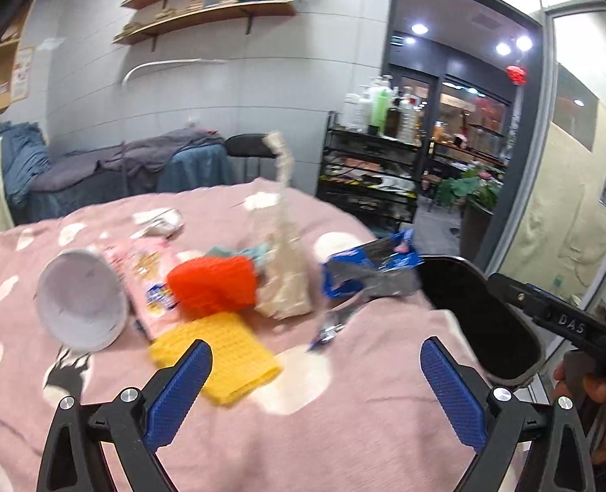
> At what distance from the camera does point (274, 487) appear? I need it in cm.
It's about 9.2 cm away.
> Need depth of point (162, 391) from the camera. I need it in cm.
Its depth is about 6.6 cm.
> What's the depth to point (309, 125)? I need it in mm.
About 1304 mm.
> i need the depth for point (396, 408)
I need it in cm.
13.8 cm, roughly.
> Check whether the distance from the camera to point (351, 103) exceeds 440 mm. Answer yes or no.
Yes
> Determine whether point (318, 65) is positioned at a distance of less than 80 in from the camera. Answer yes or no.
Yes
